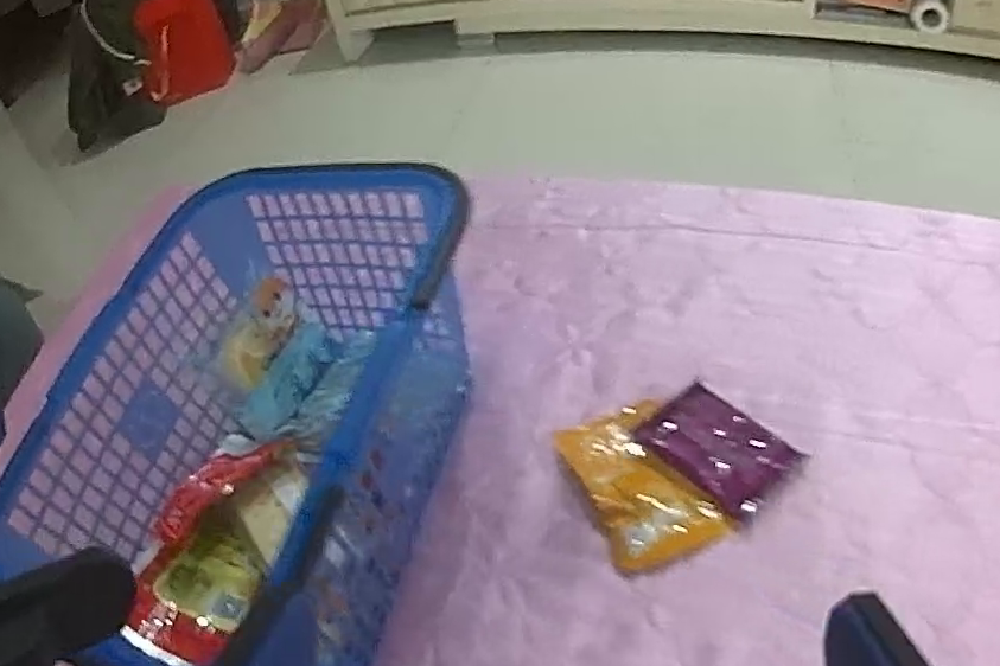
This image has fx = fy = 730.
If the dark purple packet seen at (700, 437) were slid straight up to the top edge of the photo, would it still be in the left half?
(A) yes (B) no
(B)
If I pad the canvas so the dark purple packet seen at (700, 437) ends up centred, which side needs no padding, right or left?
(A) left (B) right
(A)
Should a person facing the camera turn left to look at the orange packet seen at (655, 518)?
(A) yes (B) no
(A)
